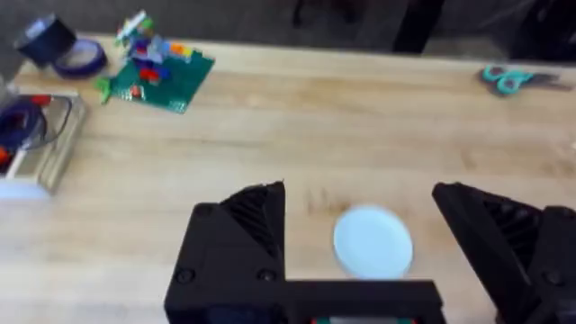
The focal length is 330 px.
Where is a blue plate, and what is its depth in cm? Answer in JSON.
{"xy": [373, 240], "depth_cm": 48.1}
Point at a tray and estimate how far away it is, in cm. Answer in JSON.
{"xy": [37, 135], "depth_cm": 50.0}
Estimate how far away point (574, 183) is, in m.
0.569
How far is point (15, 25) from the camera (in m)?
2.168
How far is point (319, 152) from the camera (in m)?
0.572
